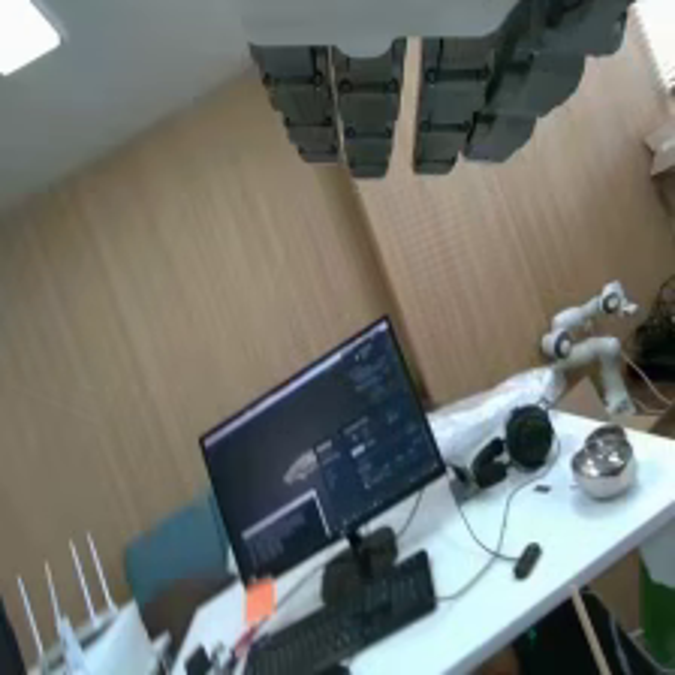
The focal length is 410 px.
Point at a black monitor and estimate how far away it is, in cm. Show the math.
Pixel: (296, 471)
Endpoints: (224, 523), (415, 397)
Size in pixels = √((415 − 224)² + (523 − 397)²) = 229 px
Physical size ≈ 53.2 cm
Distance from the camera = focal length × physical size / size in pixels = 410 × 53.2 / 229 = 95.2 cm
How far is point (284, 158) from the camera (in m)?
2.699
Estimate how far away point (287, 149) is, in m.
2.700
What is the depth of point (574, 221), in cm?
287.3
